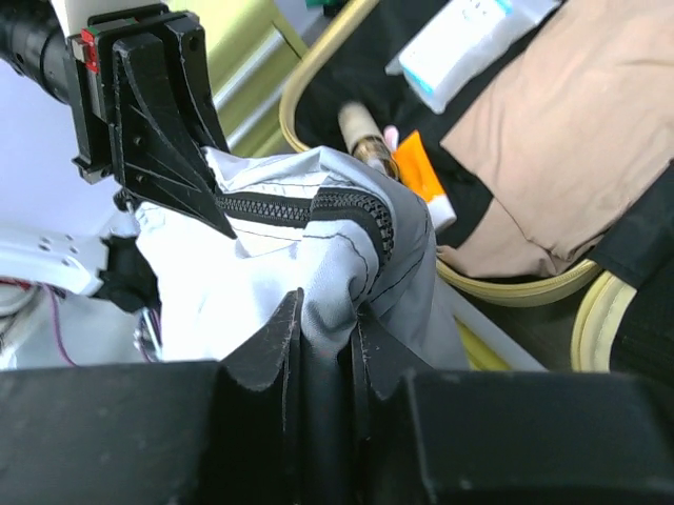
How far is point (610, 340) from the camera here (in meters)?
0.25

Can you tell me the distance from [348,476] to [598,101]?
43.6 cm

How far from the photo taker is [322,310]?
114 millimetres

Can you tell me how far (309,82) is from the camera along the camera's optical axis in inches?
19.84

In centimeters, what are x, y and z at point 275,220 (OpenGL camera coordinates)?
(-3.2, 1.6, -20.9)

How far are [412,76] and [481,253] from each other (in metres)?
0.23

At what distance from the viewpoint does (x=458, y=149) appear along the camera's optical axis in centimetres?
45.8

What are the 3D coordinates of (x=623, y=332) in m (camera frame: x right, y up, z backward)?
(0.175, -0.050, -0.250)

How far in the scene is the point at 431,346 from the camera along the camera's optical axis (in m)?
0.17

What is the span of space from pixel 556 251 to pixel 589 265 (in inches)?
2.57

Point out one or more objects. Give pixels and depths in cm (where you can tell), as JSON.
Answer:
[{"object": "black zip", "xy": [305, 205]}, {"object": "orange-and-white tube", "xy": [421, 179], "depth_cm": 42.4}, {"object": "white packet", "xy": [463, 47], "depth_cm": 44.8}]

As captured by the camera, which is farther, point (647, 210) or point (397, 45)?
point (397, 45)

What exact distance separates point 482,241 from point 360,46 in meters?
0.30

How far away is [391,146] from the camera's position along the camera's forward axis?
47.4cm

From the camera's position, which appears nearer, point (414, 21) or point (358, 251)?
point (358, 251)

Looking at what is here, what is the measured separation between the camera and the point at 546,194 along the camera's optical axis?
0.38m

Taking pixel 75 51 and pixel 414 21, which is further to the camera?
pixel 414 21

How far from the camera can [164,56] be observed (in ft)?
0.75
